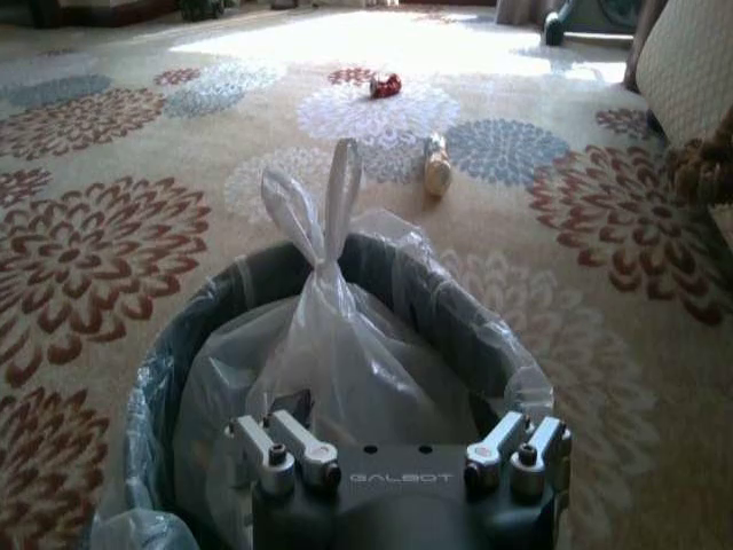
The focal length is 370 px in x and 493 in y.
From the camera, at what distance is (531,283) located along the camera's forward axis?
26.15 inches

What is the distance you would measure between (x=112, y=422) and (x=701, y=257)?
1.004m

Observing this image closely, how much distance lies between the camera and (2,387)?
21.35 inches

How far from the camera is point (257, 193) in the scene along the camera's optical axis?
91.4 cm

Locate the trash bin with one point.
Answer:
(458, 315)

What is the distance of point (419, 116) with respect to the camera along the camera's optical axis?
48.21 inches

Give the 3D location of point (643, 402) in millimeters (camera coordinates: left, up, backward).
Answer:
(-363, -119, -497)

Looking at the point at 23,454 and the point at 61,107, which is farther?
the point at 61,107

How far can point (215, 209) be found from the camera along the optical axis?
872mm

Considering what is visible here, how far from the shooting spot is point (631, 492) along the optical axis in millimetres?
423

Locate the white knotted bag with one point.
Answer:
(333, 331)

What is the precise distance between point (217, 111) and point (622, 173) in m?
1.271

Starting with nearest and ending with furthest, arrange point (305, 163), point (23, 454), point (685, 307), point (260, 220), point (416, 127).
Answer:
point (23, 454)
point (685, 307)
point (260, 220)
point (305, 163)
point (416, 127)

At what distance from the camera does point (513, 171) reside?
94.8 cm

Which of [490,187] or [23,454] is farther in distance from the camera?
[490,187]

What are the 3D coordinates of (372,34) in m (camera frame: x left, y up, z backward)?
(-0.006, 1.055, -2.097)

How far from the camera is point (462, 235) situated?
771 millimetres

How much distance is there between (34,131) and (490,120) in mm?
1502

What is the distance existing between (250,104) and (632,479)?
1.362 metres
